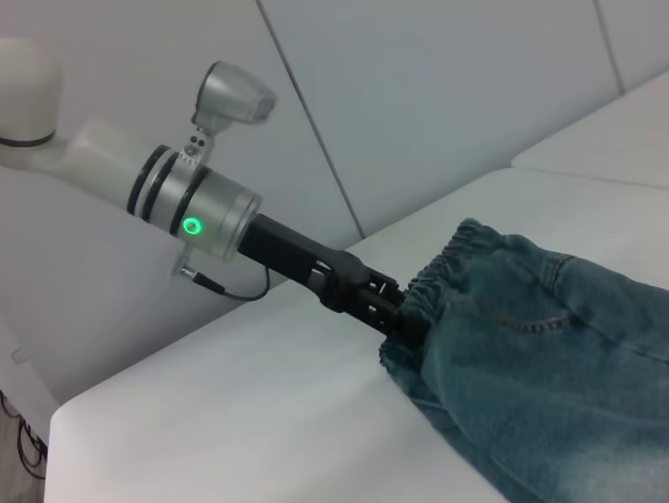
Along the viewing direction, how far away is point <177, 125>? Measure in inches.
30.8 inches

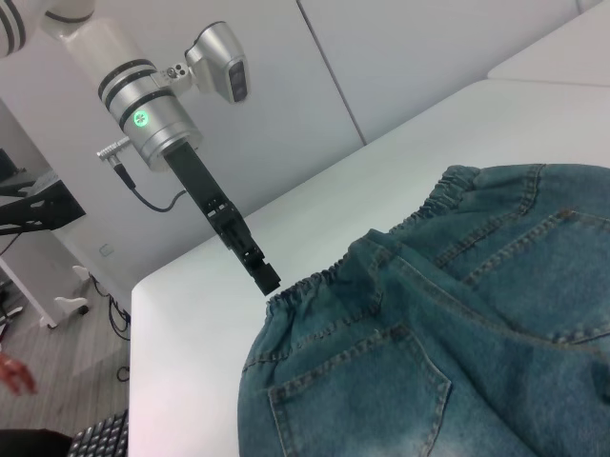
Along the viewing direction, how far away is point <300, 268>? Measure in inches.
23.8 inches

